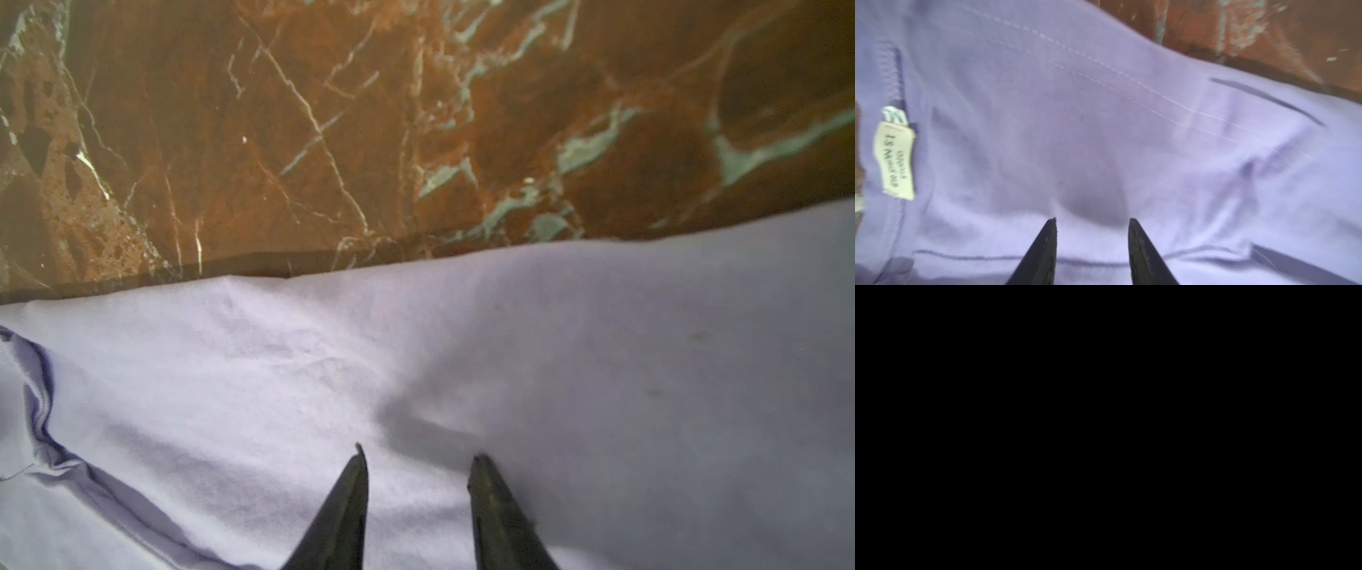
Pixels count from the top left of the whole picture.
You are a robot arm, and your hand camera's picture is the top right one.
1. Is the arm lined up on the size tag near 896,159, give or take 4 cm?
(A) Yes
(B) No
B
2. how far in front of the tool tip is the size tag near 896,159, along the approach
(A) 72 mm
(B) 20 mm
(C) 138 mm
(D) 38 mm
B
